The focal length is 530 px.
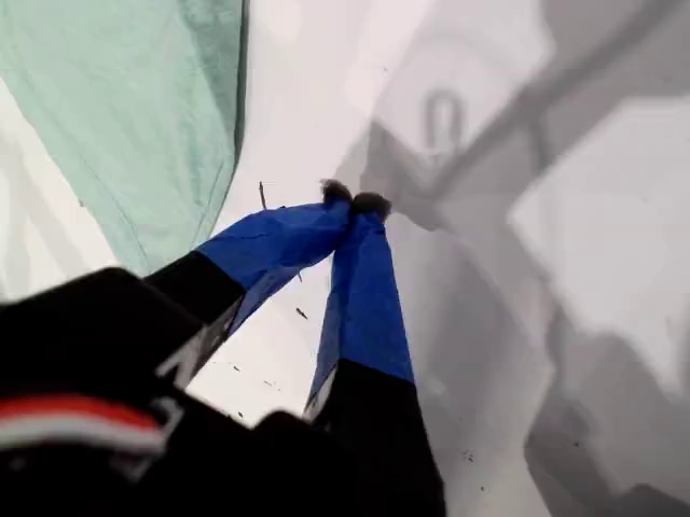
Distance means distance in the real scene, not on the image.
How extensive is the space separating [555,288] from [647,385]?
1.43 inches

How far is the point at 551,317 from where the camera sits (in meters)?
0.16

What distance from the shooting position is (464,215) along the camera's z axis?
16.2cm

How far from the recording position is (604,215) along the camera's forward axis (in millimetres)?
138

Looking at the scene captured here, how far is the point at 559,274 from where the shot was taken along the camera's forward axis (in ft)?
0.50

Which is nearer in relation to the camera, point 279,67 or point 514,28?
point 514,28

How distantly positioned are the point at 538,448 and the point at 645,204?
9.3cm

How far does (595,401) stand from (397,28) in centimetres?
12.5

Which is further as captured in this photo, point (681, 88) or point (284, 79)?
point (284, 79)

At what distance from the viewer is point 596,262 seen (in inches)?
5.67

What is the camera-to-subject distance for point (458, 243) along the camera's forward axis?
167 mm

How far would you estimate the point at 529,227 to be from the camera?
0.495ft

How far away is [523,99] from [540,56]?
1.1cm

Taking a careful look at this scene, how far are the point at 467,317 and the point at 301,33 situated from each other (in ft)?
0.35

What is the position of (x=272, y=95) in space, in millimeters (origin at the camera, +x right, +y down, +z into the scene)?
(-25, -58, 188)

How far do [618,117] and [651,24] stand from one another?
0.02 metres

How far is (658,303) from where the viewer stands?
0.14m

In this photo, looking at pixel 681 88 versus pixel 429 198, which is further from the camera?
pixel 429 198

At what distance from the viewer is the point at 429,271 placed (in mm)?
179

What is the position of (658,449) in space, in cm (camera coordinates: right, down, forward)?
(9.3, 5.6, 15.6)

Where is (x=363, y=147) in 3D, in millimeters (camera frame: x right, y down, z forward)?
(7, -37, 172)
